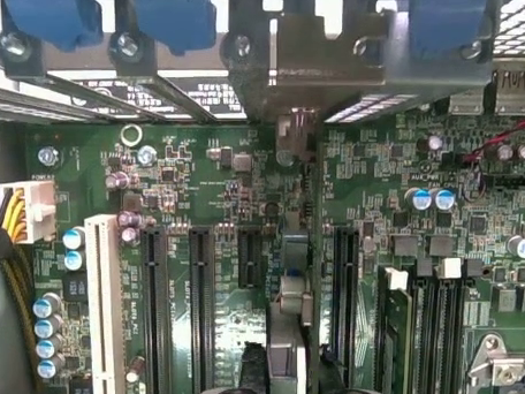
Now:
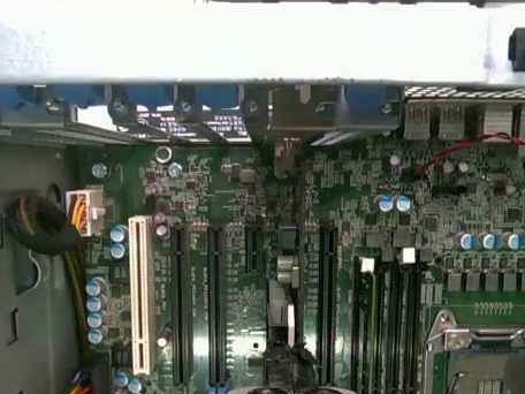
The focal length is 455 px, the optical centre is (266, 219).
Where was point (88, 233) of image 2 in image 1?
[28, 239]
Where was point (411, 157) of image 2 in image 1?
[454, 138]
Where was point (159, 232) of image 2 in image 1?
[126, 236]
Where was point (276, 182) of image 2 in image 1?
[279, 171]
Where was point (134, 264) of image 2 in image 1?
[93, 278]
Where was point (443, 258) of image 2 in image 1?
[492, 269]
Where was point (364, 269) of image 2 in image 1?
[394, 285]
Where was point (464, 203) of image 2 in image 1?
[521, 198]
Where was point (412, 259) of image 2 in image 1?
[458, 273]
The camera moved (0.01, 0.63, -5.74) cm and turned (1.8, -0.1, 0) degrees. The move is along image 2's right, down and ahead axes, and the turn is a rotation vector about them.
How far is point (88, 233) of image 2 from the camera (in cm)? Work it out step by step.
In image 1: (28, 239)
Lens distortion: small
With the camera's turn undone = (28, 239) rotated by (-1.8, 0.1, 0) degrees = (29, 253)
Shift in x = 29 - 88 = -59 px
Pixels from centre = 29 - 266 = -237 px
Depth = (focal length * move right - pixels from centre * move ahead) / shift = (455 * 0.01 - (-237) * (-5.74)) / (-59) = (4.55 - 1360.38) / (-59) = -1355.83 / (-59) = 23.0 cm
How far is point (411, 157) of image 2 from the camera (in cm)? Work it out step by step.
In image 1: (454, 138)
Lens distortion: small
With the camera's turn undone = (454, 138) rotated by (-1.8, 0.1, 0) degrees = (454, 153)
Shift in x = 454 - 411 = 43 px
Pixels from centre = 454 - 266 = 188 px
Depth = (focal length * move right - pixels from centre * move ahead) / shift = (455 * 0.01 - 188 * (-5.74)) / 43 = (4.55 - (-1079.12)) / 43 = 1083.67 / 43 = 25.2 cm
